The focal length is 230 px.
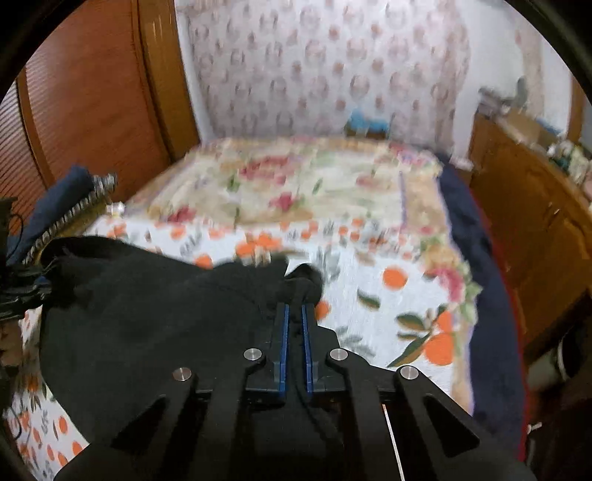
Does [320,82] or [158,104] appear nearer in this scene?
[158,104]

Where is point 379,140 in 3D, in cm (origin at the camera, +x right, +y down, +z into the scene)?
(61.2, -77.9, 144.5)

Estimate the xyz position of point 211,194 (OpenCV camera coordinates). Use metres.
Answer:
(-0.319, -0.219, 0.859)

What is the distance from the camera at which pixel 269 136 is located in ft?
6.18

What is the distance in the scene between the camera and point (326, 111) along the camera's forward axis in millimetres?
1599

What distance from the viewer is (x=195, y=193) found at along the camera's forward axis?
87.5 centimetres

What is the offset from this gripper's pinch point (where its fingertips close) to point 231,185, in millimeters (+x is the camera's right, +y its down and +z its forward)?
(-246, -294, 762)

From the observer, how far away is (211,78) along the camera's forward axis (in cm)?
160.7

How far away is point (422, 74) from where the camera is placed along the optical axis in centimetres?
114.3

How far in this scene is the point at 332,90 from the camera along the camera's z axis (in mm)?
1469

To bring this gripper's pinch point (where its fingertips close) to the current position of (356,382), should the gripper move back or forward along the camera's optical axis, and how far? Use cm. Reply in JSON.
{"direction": "back", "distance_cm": 6.5}

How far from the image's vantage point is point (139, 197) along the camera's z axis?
88.4 cm

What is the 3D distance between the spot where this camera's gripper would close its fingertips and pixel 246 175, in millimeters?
906

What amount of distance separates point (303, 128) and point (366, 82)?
65.1cm

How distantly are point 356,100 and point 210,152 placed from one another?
45.29 inches

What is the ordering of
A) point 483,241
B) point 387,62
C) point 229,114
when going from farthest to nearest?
point 229,114
point 387,62
point 483,241

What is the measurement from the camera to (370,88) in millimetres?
1364

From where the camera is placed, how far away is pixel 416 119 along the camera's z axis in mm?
1404

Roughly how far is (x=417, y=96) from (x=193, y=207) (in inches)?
66.37

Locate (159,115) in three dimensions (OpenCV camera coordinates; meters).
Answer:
(-0.774, -0.782, 1.036)

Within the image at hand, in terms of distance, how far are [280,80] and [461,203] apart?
1594mm

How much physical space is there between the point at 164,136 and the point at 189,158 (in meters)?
0.26

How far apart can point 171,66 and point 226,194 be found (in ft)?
5.08

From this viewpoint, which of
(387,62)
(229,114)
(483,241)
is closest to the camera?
(483,241)

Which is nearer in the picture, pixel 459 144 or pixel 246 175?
pixel 246 175

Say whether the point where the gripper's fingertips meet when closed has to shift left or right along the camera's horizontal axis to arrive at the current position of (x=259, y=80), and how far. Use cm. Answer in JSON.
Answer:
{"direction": "left", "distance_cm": 27.5}

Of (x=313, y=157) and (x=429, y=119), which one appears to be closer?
(x=313, y=157)
